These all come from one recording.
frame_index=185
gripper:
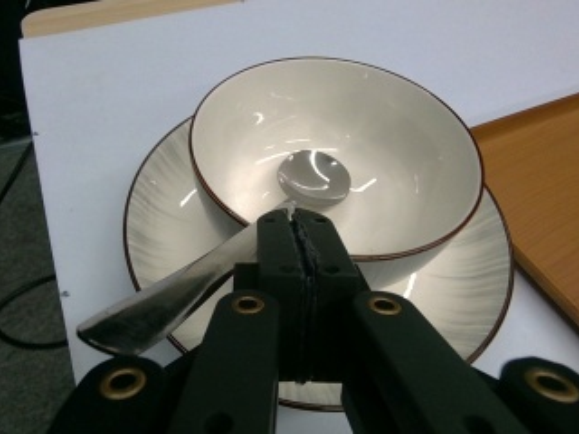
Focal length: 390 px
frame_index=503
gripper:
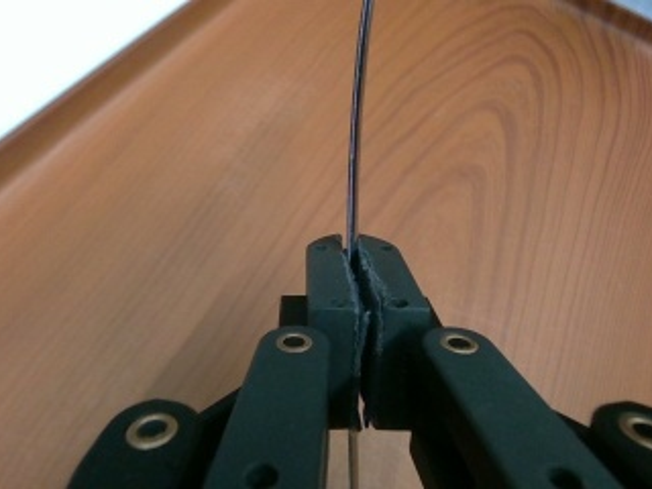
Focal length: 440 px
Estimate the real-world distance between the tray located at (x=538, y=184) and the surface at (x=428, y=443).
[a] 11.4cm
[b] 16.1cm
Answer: [b]
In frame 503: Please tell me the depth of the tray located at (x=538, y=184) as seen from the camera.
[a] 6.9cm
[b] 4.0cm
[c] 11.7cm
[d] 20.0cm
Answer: [d]
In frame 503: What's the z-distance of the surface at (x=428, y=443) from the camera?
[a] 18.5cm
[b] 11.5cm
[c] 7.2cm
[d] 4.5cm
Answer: [c]
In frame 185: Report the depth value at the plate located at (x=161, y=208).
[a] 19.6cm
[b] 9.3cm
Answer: [a]
